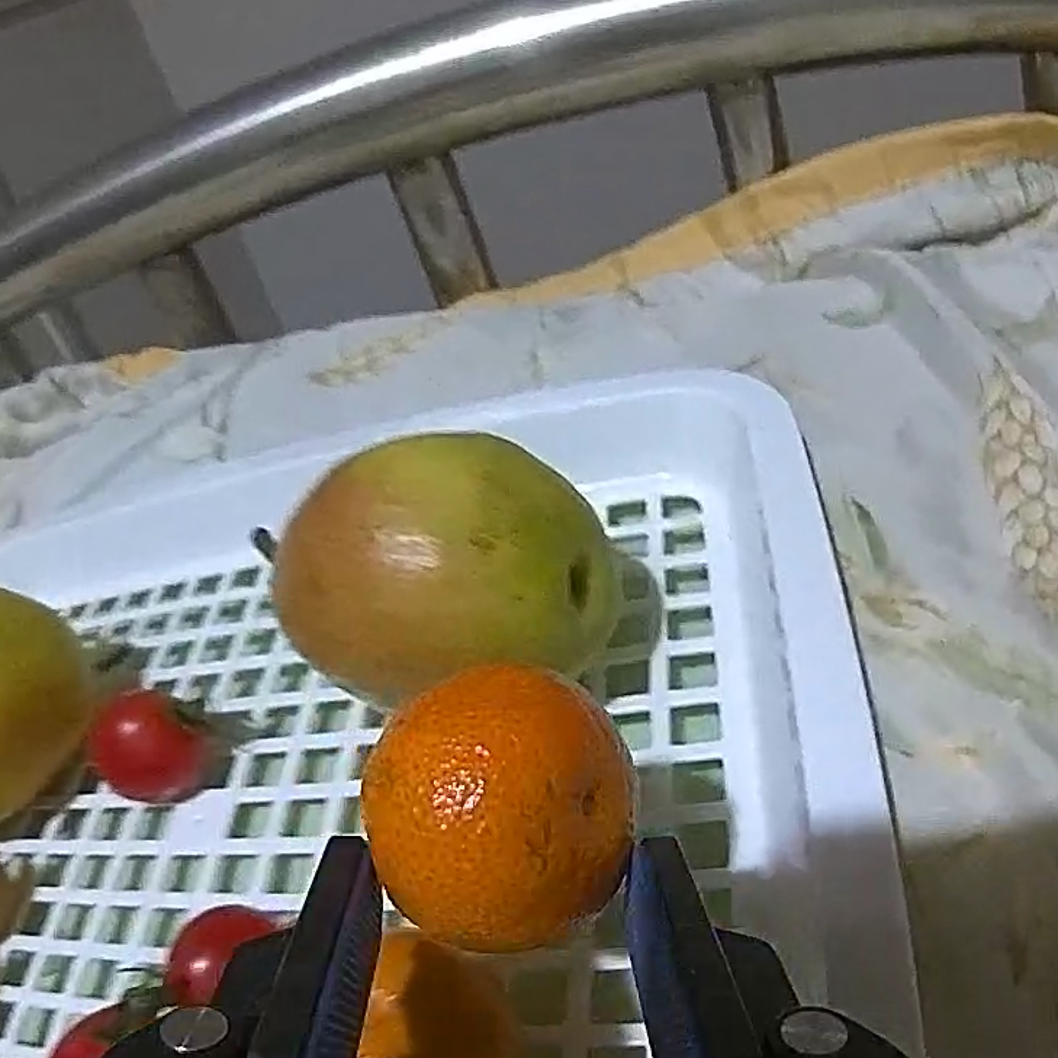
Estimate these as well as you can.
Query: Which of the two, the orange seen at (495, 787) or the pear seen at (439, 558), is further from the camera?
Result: the pear
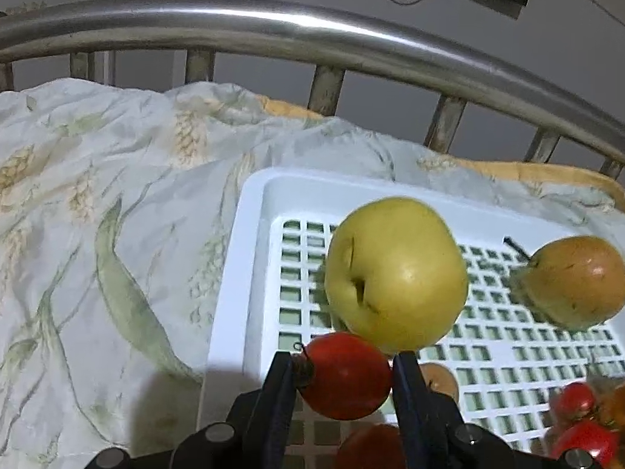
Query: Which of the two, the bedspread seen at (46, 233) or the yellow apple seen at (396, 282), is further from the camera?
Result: the bedspread
